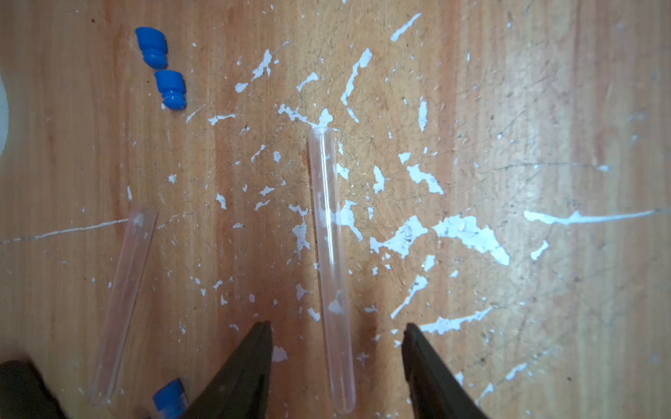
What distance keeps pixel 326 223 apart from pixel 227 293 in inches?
3.29

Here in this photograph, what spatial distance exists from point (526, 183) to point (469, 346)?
8.3cm

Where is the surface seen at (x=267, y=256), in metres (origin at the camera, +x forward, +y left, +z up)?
(0.152, 0.047, -0.032)

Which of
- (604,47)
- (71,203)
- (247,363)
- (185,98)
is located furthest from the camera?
(71,203)

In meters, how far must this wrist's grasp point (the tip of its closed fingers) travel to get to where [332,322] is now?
0.05

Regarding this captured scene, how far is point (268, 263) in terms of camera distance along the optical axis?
15.1 cm

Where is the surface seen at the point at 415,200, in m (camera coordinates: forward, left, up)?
(0.129, -0.042, 0.001)

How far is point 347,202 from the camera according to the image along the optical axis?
139 mm

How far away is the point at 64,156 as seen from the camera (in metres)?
0.20

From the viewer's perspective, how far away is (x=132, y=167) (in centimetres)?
17.9

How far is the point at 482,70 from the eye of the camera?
121 millimetres

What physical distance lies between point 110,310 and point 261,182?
6.44 inches

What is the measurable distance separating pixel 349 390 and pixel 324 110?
6.17 inches

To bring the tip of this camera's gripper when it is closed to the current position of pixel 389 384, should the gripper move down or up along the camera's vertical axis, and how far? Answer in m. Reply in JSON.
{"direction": "down", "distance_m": 0.046}

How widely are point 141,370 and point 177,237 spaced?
102 mm

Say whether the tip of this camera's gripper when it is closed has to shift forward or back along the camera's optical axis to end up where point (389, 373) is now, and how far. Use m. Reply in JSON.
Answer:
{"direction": "forward", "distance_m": 0.038}

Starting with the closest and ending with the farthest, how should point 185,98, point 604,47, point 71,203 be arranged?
point 604,47 → point 185,98 → point 71,203

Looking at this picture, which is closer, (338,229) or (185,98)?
(338,229)

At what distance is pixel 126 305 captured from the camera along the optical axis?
0.18 meters

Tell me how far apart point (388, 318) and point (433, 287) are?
30 mm

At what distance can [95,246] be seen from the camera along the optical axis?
189mm

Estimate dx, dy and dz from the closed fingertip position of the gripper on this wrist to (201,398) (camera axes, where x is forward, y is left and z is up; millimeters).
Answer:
(-32, 38, 1)

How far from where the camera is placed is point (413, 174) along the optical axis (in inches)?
5.10

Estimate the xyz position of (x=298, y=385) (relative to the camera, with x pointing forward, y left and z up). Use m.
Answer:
(0.147, 0.026, -0.107)

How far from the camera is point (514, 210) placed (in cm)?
11.8

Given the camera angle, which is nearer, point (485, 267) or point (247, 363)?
point (247, 363)
